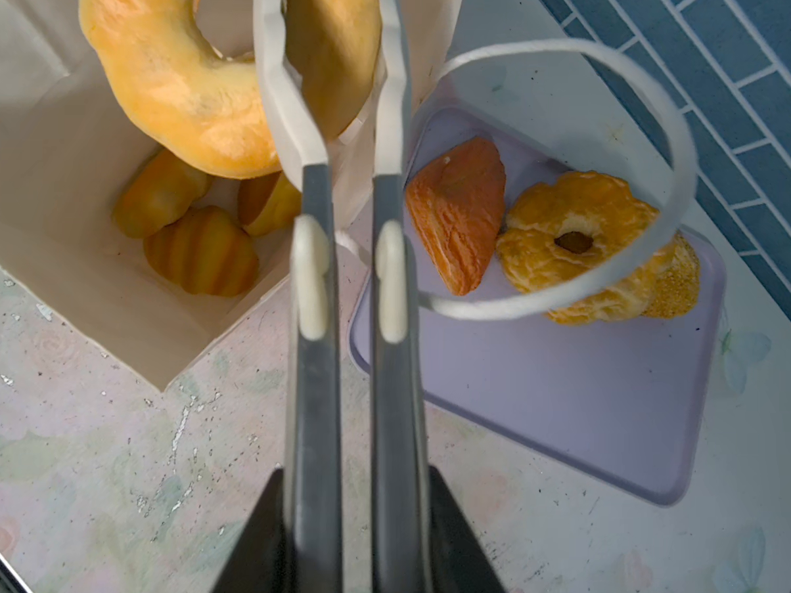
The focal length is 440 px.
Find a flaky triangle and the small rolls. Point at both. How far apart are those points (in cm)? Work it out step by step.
Flaky triangle: at (458, 213), depth ≈ 40.3 cm
Small rolls: at (202, 249), depth ≈ 35.2 cm
Offset across the image ≈ 21.8 cm
Depth offset = 40.3 - 35.2 = 5.1 cm
Straight-line distance = √(offset across the image² + depth offset²) = √(21.8² + 5.1²) = 22.4 cm
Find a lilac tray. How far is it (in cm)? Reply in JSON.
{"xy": [560, 404], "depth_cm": 44.3}
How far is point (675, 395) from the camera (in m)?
0.474
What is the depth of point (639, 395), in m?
0.465
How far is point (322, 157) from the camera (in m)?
0.109
